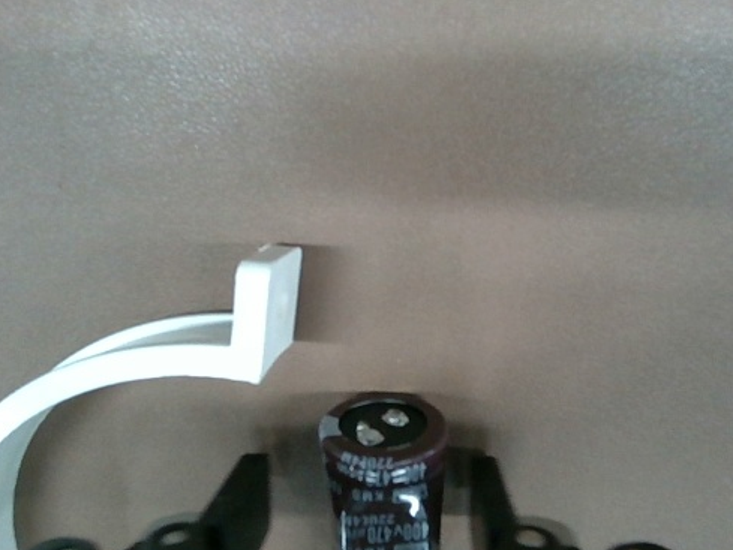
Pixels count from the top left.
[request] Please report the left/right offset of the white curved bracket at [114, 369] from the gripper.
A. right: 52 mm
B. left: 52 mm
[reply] B
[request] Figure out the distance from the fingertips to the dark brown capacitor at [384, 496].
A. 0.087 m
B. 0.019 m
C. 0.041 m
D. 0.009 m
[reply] C
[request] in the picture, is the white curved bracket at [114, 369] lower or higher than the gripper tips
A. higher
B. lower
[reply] A
